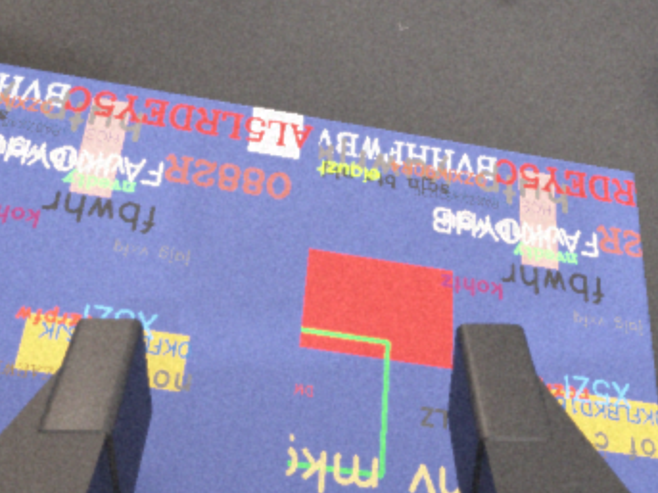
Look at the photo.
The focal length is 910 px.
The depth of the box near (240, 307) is 14 cm.
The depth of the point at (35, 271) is 13 cm.
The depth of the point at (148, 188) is 14 cm.
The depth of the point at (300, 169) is 15 cm.
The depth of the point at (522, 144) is 21 cm.
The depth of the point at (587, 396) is 14 cm.
